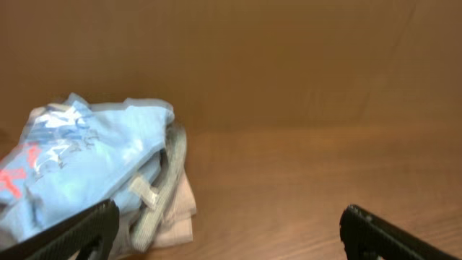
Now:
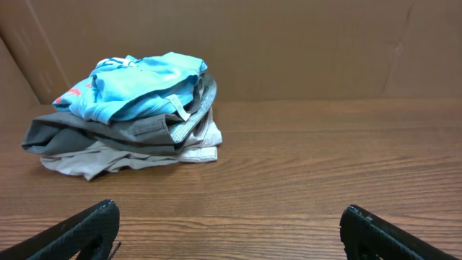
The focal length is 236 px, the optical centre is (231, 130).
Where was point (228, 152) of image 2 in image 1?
[203, 220]
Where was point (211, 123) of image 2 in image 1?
[183, 182]
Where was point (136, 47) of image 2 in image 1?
[80, 83]
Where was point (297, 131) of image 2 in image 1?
[274, 179]
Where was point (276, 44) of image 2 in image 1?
[251, 75]
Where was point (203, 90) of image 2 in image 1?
[171, 146]
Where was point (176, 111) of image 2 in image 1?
[142, 202]
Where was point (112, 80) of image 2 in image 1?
[54, 185]
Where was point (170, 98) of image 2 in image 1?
[133, 186]
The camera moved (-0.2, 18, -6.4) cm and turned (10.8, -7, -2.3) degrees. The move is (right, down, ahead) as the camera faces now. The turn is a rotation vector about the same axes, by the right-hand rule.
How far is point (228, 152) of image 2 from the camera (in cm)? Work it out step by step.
Same point in image 1: (203, 220)
Lens distortion: small
Without the rotation = (203, 220) rotated by (-10.8, 7, 2.3) degrees = (226, 274)
Shift in y = 274 - 152 = 122 px
Pixels from centre = 274 - 130 = 144 px
Depth = (focal length * move down - pixels from centre * move ahead) / shift = (236 * 18 - 144 * (-6.4)) / 122 = (4248 - (-921.6)) / 122 = 5169.6 / 122 = 42.4 cm
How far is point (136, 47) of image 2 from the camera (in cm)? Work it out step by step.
Same point in image 1: (80, 83)
Lens distortion: small
Without the rotation = (80, 83) rotated by (-10.8, 7, 2.3) degrees = (121, 125)
Shift in y = 125 - 47 = 78 px
Pixels from centre = 125 - 130 = -5 px
Depth = (focal length * move down - pixels from centre * move ahead) / shift = (236 * 18 - (-5) * (-6.4)) / 78 = (4248 - 32) / 78 = 4216 / 78 = 54.1 cm
